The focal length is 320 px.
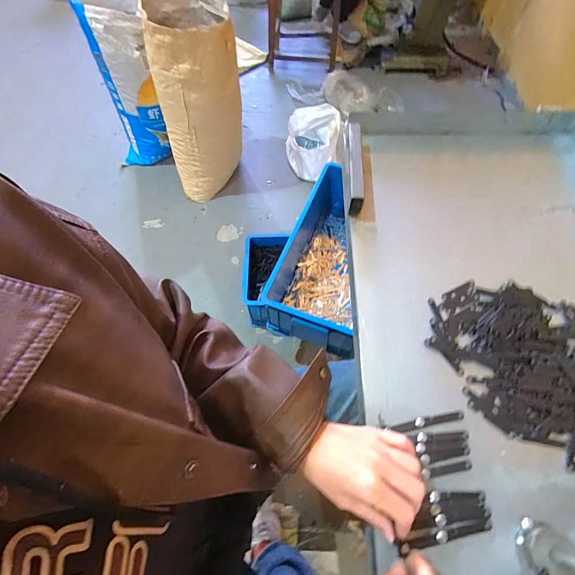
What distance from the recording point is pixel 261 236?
4.069ft

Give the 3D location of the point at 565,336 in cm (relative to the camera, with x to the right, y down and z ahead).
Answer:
(33.4, 5.9, 38.6)

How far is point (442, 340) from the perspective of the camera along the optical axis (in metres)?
0.385

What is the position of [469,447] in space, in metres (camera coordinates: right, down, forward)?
(0.188, 0.165, 0.331)

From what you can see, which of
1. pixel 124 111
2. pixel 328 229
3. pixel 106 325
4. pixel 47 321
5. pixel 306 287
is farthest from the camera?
pixel 124 111

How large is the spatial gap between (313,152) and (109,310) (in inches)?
60.43

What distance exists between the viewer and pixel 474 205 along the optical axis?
0.493 metres

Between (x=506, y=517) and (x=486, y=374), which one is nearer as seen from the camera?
(x=506, y=517)

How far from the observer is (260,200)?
163.3 cm

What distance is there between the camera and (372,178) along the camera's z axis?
526 millimetres

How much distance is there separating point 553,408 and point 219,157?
1396 millimetres

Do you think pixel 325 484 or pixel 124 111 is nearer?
pixel 325 484

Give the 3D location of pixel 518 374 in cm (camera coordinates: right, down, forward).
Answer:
(26.0, 9.8, 36.2)

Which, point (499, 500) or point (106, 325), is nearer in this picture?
point (106, 325)

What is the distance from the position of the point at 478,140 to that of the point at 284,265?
26.60 inches

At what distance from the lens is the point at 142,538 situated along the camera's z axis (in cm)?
18.6

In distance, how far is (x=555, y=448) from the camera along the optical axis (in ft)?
1.080

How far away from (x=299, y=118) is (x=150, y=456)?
1895 millimetres

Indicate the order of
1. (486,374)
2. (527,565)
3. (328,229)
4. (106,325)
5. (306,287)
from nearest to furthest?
(106,325)
(527,565)
(486,374)
(306,287)
(328,229)

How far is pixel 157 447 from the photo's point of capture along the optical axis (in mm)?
188

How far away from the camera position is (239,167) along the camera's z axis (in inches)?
75.51

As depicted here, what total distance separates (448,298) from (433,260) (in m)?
0.059

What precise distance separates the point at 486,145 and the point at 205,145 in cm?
111.3
